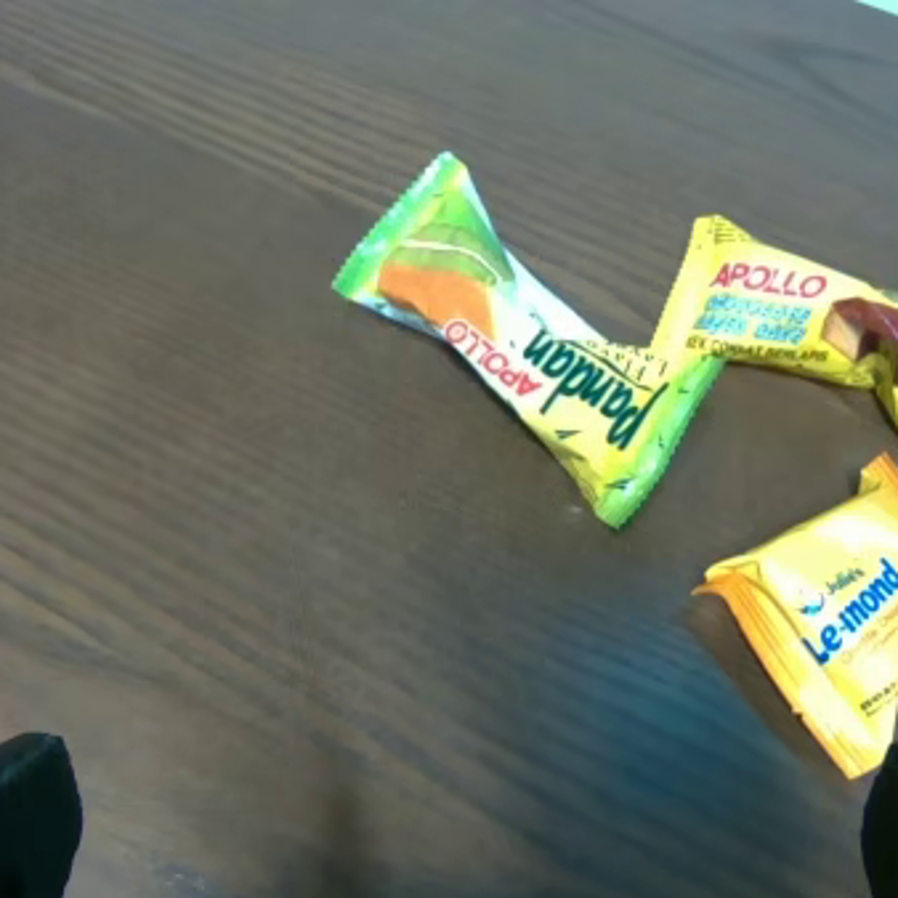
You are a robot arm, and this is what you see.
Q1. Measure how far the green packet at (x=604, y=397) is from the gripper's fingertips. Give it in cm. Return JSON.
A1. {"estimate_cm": 16.1}

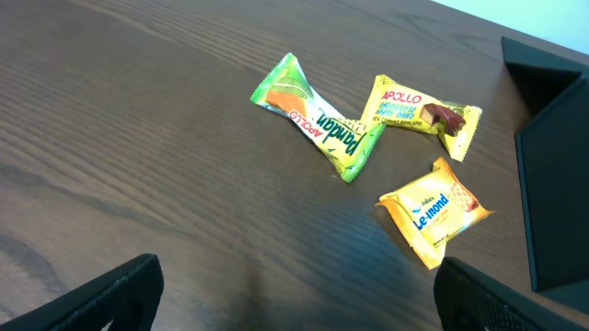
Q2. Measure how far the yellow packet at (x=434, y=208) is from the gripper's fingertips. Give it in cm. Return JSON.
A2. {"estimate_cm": 16.0}

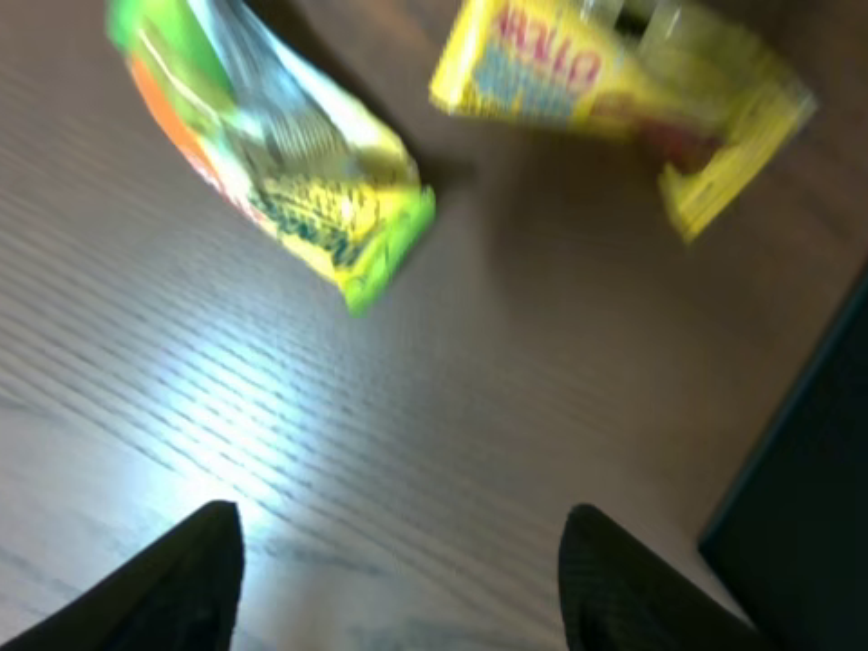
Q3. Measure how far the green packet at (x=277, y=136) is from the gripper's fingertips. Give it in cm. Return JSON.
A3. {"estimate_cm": 13.1}

